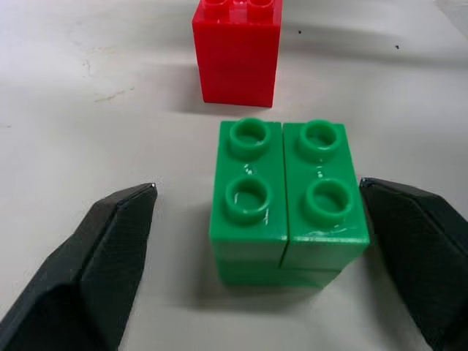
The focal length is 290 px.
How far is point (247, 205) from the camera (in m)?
0.066
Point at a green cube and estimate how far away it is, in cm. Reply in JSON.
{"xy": [291, 205], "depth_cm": 6.5}
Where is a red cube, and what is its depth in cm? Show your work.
Pixel: (236, 51)
Endpoints: (195, 48), (277, 54)
Apparent span = sqrt((277 - 195)**2 + (54 - 48)**2) = 82 px
Actual span ~ 3.0 cm
Depth = focal length * actual span / apparent span = 290 * 3.0 / 82 = 10.6 cm
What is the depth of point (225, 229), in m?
0.062
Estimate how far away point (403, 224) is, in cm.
7.5
